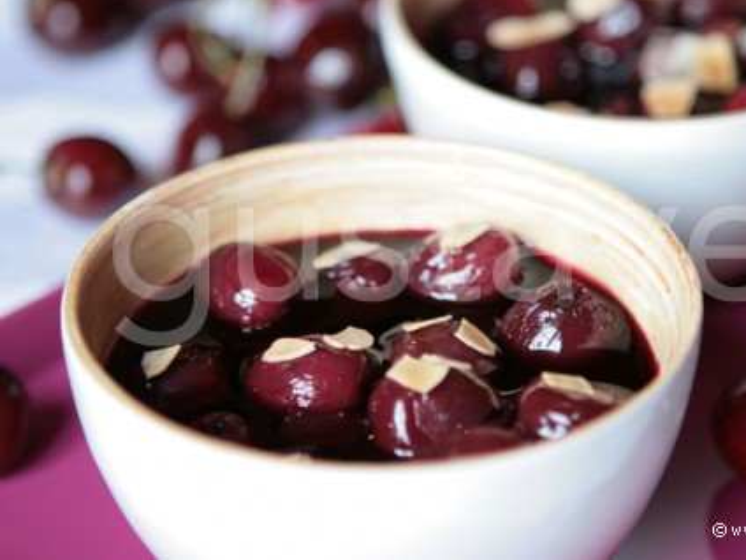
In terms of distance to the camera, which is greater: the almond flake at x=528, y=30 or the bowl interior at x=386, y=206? The almond flake.
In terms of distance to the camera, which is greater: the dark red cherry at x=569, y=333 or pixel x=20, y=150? Pixel x=20, y=150.
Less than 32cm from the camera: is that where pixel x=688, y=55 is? No.
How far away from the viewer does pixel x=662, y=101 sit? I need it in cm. Roughly 41.6cm.
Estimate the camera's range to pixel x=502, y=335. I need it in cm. Roughly 34.5cm.
